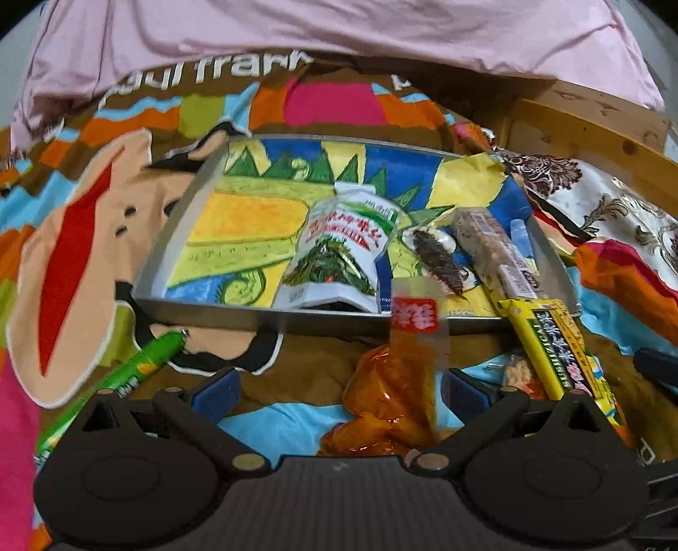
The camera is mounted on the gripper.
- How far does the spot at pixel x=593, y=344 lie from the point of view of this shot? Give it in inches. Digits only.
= 7.4
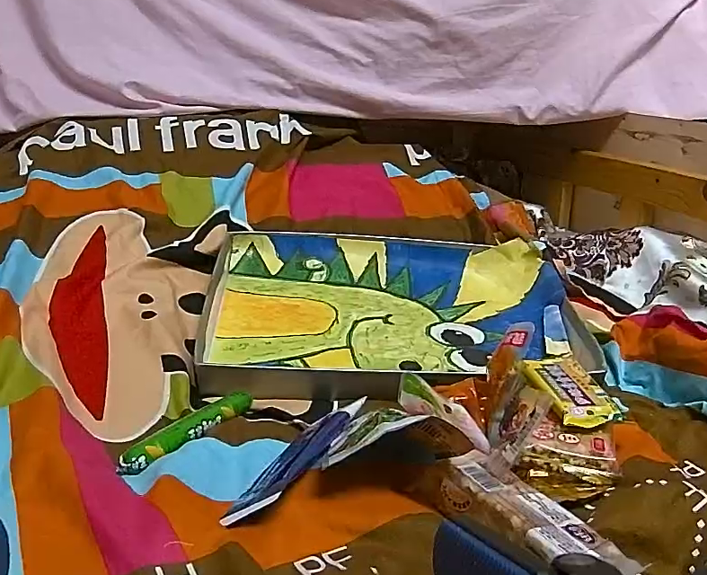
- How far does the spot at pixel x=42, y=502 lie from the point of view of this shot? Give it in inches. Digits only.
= 12.6
